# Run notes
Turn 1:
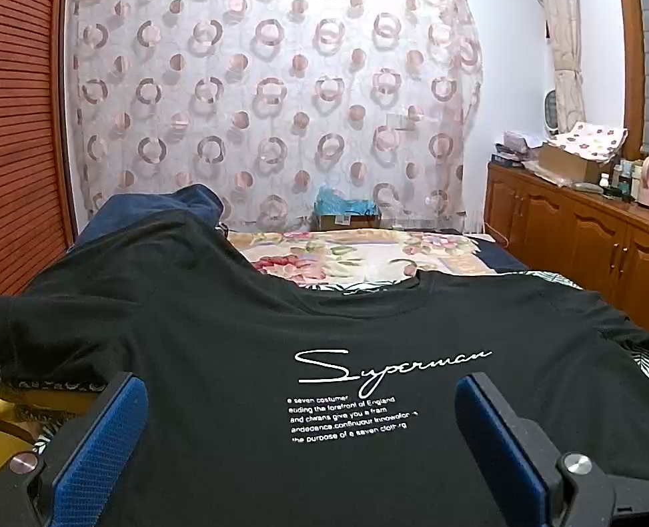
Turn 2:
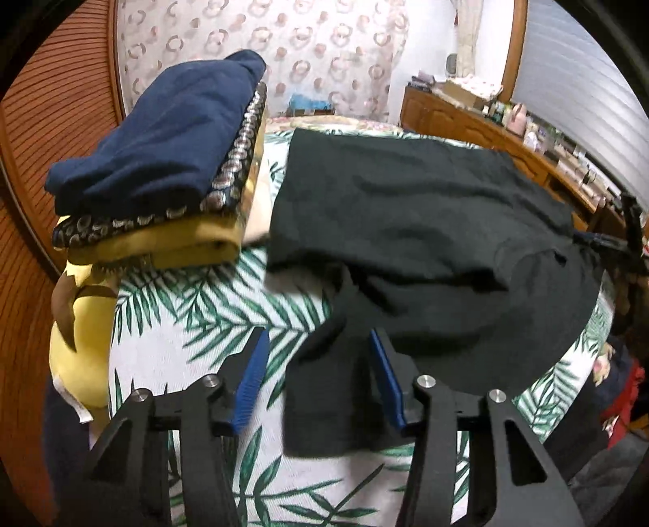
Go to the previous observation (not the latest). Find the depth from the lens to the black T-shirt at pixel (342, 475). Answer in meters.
approx. 0.255m
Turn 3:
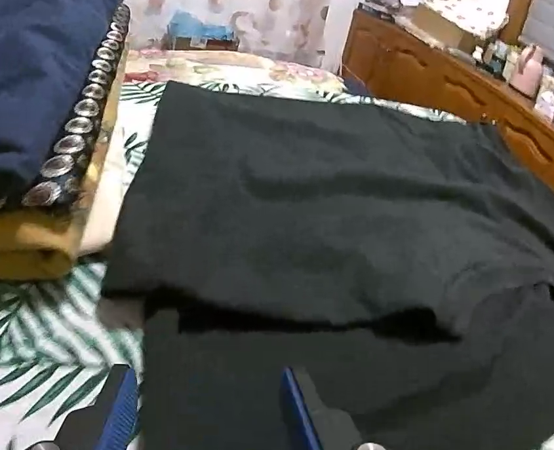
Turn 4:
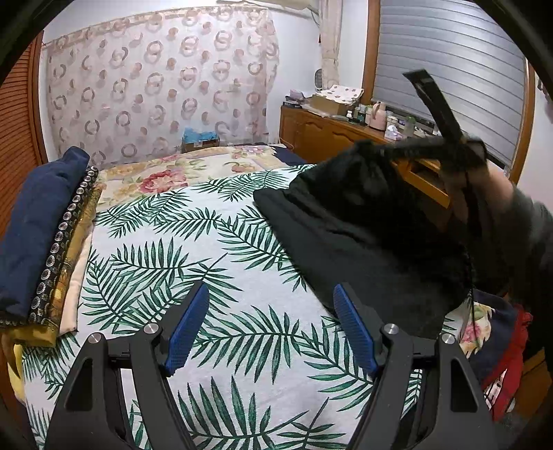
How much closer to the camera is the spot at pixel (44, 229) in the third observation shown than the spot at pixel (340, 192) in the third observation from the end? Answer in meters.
0.049m
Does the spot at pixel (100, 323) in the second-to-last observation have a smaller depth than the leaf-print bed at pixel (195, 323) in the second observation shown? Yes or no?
no
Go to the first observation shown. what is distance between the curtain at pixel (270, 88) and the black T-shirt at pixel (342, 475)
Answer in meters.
approx. 2.059m
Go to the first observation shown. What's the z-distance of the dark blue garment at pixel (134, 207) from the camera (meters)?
approx. 0.431m
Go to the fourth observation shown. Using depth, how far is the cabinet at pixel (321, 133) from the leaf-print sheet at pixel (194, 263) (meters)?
approx. 1.689m
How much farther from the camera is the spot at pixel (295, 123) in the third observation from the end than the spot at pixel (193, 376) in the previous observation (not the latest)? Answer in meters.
0.994m
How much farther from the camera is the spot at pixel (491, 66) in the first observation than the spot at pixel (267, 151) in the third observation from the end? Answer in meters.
1.780m
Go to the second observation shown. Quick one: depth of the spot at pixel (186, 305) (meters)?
approx. 0.145m
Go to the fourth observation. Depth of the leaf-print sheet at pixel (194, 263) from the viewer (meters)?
approx. 0.243m
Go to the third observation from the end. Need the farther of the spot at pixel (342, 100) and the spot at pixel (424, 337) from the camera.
the spot at pixel (342, 100)
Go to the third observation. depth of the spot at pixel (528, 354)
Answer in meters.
approx. 0.218m
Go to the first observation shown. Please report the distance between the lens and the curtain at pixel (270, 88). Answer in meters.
approx. 2.000m
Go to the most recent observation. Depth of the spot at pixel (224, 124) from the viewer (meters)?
approx. 1.804m
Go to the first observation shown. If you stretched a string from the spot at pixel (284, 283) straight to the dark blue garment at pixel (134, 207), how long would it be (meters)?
approx. 0.205m
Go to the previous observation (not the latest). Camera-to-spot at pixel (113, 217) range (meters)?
approx. 0.208m
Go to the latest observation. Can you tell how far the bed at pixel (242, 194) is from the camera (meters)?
approx. 0.371m
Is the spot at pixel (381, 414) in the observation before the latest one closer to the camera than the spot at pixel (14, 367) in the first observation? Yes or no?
yes
